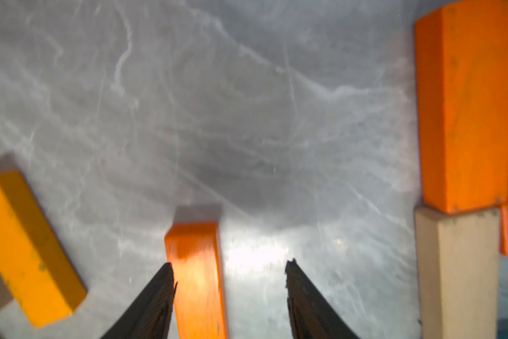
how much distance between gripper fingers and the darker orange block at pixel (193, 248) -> Around 0.026 m to the darker orange block at pixel (193, 248).
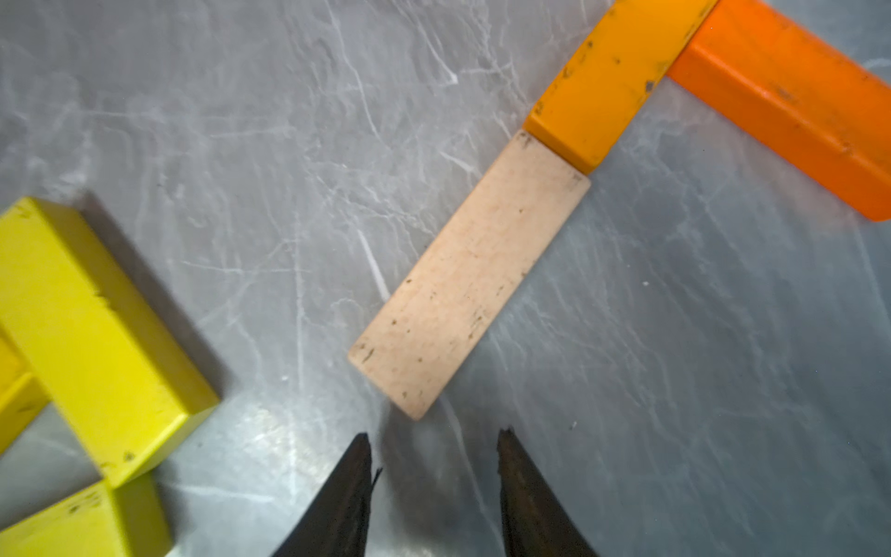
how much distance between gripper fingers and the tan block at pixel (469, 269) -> Around 0.053 m to the tan block at pixel (469, 269).
